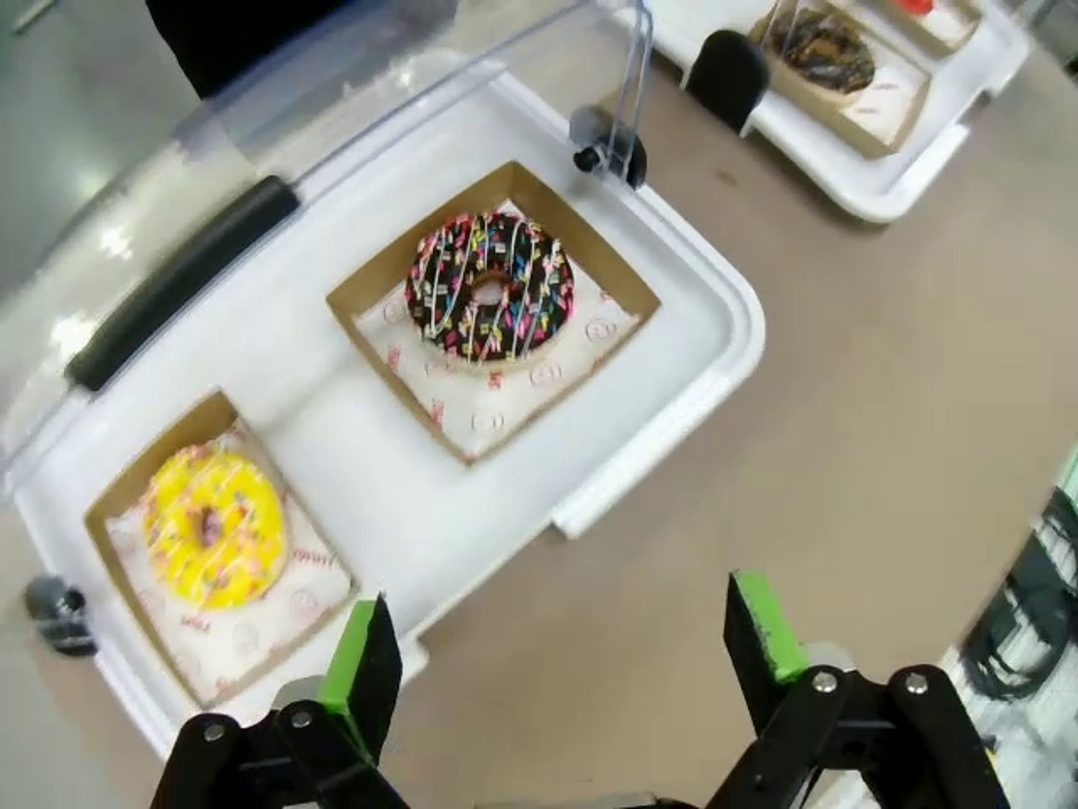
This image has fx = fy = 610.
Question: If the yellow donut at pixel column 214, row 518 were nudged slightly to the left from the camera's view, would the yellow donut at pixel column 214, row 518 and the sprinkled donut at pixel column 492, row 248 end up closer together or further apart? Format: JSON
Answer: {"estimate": "further apart"}

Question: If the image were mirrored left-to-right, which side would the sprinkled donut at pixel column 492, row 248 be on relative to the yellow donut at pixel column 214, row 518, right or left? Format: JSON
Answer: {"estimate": "left"}

